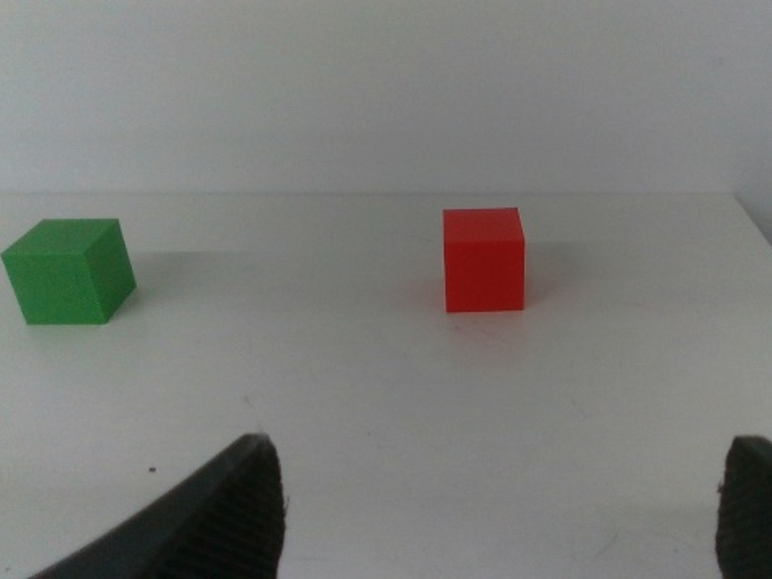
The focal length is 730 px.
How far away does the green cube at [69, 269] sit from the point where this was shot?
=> 44.2cm.
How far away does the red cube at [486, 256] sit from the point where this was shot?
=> 44.3cm.
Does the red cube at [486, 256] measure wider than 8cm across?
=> No.
